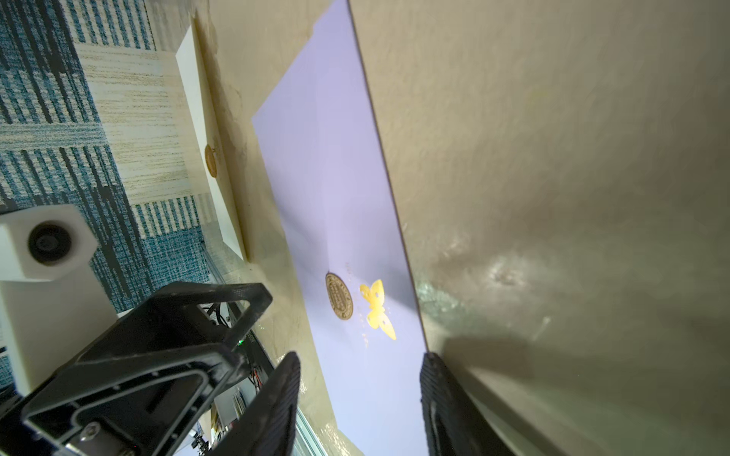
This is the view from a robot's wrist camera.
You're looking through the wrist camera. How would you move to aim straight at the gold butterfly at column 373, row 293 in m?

right: 0.005 m and up: 0.009 m

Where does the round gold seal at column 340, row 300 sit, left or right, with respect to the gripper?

left

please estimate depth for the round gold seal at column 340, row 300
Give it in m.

0.145 m

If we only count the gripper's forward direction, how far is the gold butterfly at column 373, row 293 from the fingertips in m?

0.031 m

